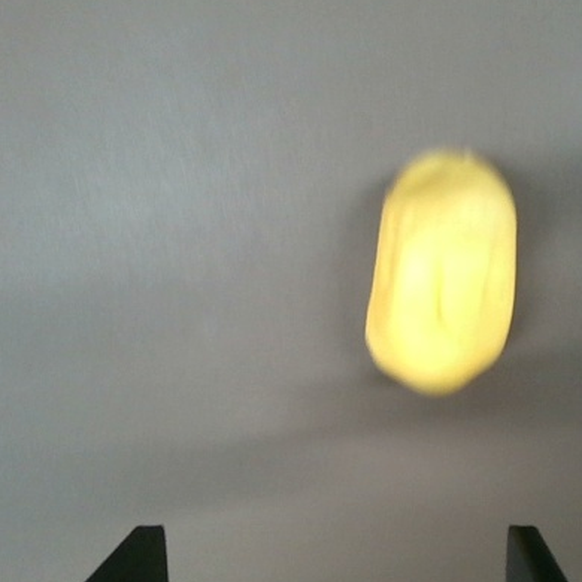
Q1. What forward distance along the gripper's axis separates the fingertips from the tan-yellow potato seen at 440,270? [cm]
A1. ~6.4 centimetres

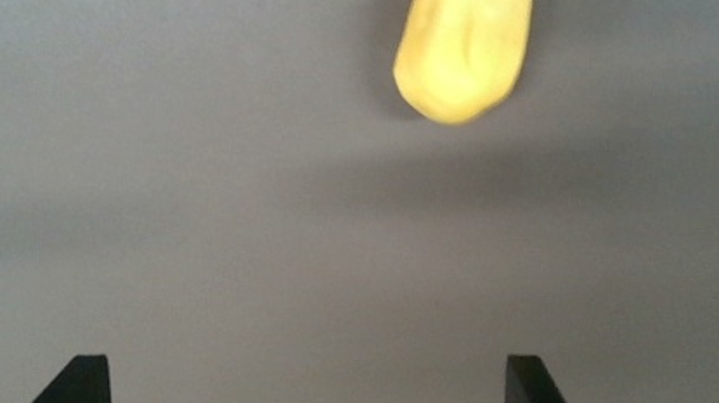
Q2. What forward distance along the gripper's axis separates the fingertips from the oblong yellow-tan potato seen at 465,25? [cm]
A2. ~14.9 centimetres

